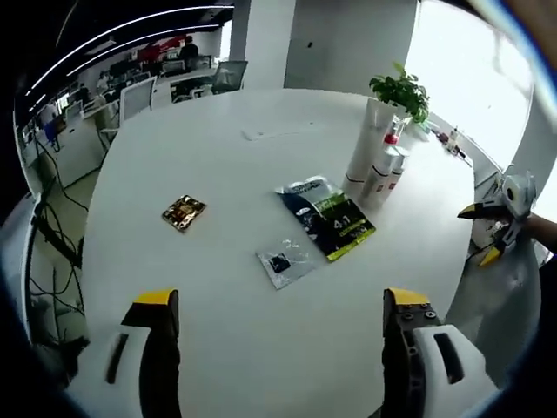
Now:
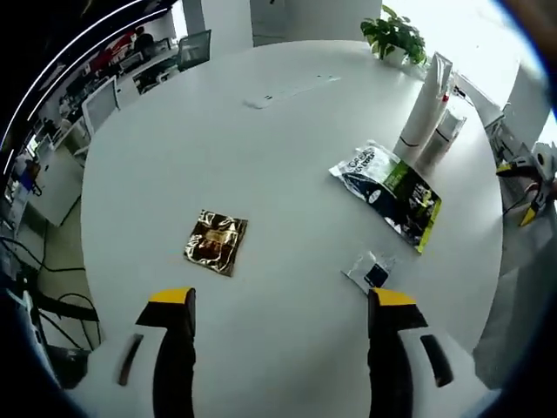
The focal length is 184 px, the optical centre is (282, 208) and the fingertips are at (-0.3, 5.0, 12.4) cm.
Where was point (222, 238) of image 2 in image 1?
[188, 211]
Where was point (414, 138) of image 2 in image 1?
[355, 174]
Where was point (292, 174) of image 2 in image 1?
[248, 187]
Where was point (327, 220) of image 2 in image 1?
[259, 219]
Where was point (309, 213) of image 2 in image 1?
[248, 212]
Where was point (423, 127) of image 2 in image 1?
[363, 164]
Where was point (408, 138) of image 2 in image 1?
[350, 174]
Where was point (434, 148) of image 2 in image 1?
[371, 183]
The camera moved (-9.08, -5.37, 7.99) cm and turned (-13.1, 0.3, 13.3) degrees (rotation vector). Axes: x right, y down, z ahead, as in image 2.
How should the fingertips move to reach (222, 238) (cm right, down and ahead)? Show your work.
Same point in image 1: (188, 211)
Lens distortion: small
Without the rotation = (188, 211) rotated by (13.1, -0.3, -13.3) degrees = (184, 191)
Disparity in y = 191 - 238 = -47 px
Pixels from centre = 191 - 208 = -17 px
Depth = (focal length × move down - pixels from centre × move ahead) / disparity = (184 × (-5.37) - (-17) × 7.99) / (-47) = (-988.08 - (-135.83)) / (-47) = -852.25 / (-47) = 18.1 cm
Right of the camera ≈ -6.2 cm
Down from the camera ≈ 3.1 cm
From the fingertips = (right, down, depth) - fingertips = (-6.2, 3.1, 18.1) - (-0.3, 5.0, 12.4) = (-5.9, -1.9, 5.7) cm
Would the fingertips close on that exact spot? no
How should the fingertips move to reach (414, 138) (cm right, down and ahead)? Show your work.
Same point in image 1: (355, 174)
Lens distortion: too large to triangulate
Estimated depth ≈ 20.3 cm
Right of the camera ≈ 19.4 cm
Down from the camera ≈ -10.3 cm
From the fingertips = (right, down, depth) - fingertips = (19.4, -10.3, 20.3) - (-0.3, 5.0, 12.4) = (19.7, -15.3, 7.9) cm
Would the fingertips close on that exact spot? no
